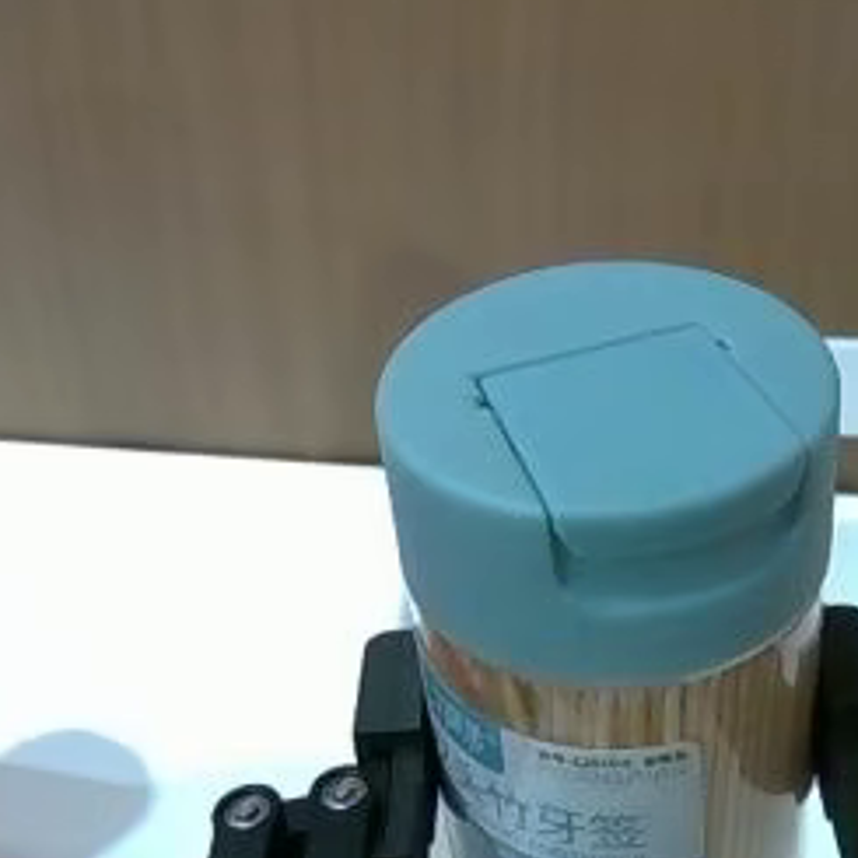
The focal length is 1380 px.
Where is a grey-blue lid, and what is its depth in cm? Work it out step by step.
Location: (607, 432)
Opposite edges: (386, 474), (831, 474)
Size in pixels = 831 - 386 = 445 px
Actual size ≈ 4.0 cm
Depth = focal length × actual size / size in pixels = 1380 × 4.0 / 445 = 12.4 cm
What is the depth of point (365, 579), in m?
0.452
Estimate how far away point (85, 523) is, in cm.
47.4
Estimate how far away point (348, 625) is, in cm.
43.4
